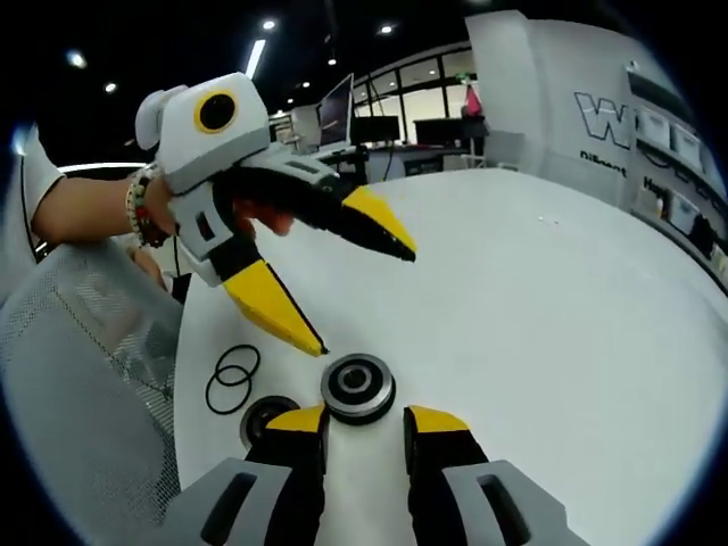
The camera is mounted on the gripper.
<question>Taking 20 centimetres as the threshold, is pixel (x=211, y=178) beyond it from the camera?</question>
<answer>No</answer>
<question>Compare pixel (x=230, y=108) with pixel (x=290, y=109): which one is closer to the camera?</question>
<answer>Pixel (x=230, y=108)</answer>
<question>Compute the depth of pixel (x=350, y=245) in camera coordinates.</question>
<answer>Around 31.9 centimetres</answer>
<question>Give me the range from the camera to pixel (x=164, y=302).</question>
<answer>Around 24.4 centimetres</answer>
